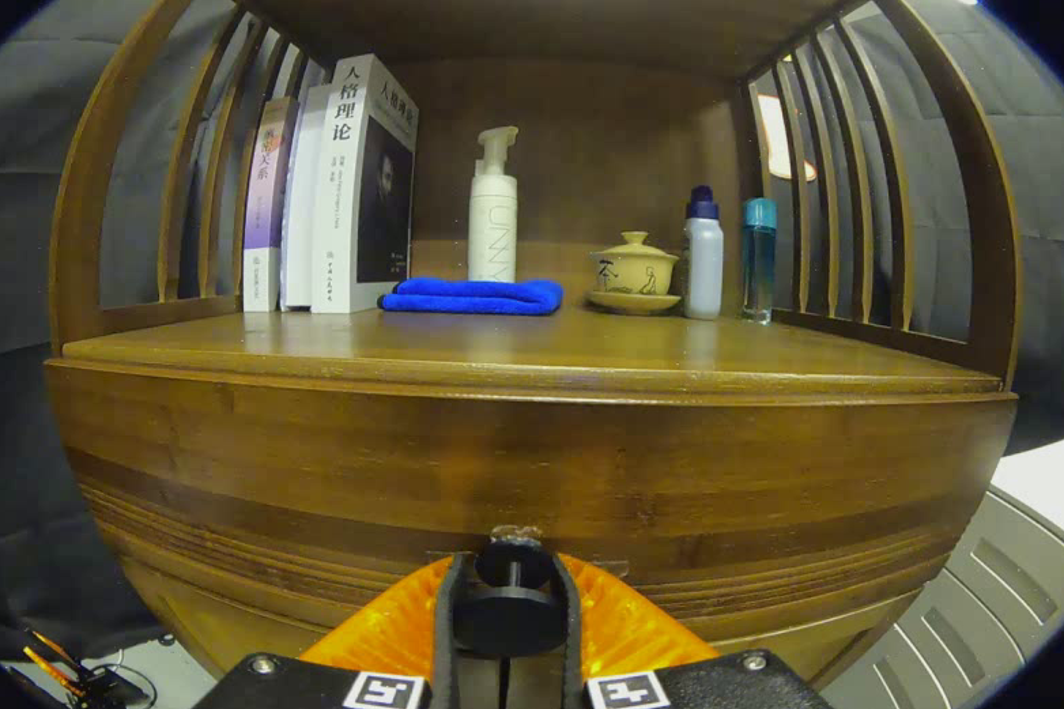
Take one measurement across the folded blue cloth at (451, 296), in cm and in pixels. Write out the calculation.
True span ≈ 14.1 cm
Edges: (387, 295), (561, 299)
Span in pixels = √((561 − 387)² + (299 − 295)²) = 174 px
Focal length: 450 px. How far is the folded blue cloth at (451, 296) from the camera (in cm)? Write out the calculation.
Depth = focal length × true span ÷ span in pixels = 450 × 14.1 ÷ 174 = 36.5 cm
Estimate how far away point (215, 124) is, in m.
0.258
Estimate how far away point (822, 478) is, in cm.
13.8
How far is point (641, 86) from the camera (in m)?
0.410
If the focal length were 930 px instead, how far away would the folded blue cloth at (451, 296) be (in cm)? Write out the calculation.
Depth = focal length × true span ÷ span in pixels = 930 × 14.1 ÷ 174 = 75.4 cm
